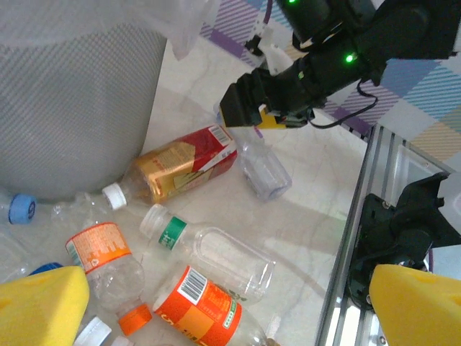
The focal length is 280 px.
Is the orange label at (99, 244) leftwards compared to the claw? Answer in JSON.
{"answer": true}

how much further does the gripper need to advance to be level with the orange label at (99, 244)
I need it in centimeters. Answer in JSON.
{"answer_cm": 15.7}

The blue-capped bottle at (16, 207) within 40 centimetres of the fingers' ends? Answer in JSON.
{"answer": true}

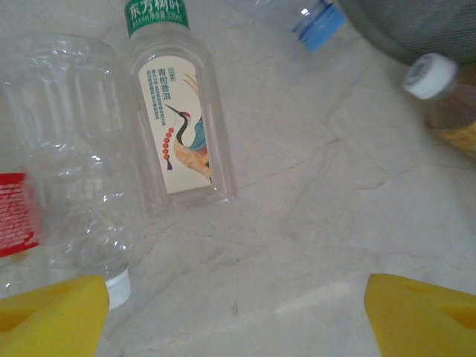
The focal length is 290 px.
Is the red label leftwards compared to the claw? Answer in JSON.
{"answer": true}

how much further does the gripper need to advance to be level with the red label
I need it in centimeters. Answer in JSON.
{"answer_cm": 6.4}

